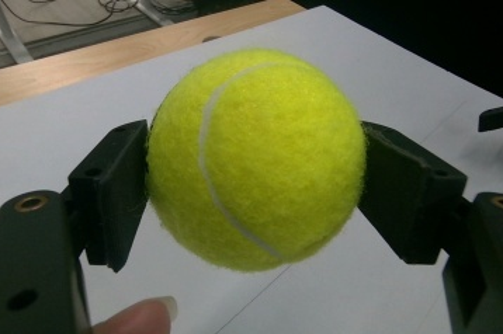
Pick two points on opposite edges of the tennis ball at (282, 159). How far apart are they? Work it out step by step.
Real span ~ 6.7 cm
Edges: (148, 159), (364, 159)
Apparent span = 364 - 148 = 216 px
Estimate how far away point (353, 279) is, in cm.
23.9
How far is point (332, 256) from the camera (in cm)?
25.0
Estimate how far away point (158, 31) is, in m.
0.489
